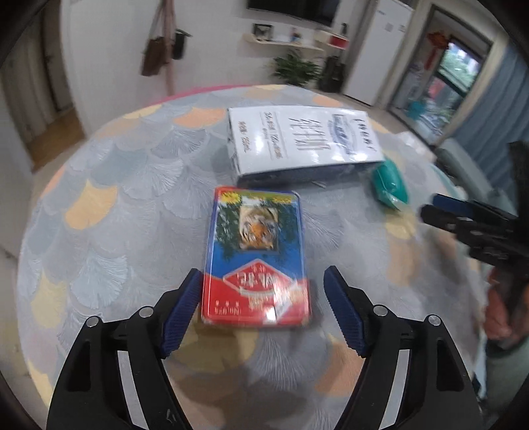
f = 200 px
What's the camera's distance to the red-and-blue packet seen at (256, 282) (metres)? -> roughly 0.105 m
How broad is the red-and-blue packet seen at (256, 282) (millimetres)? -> roughly 55 mm
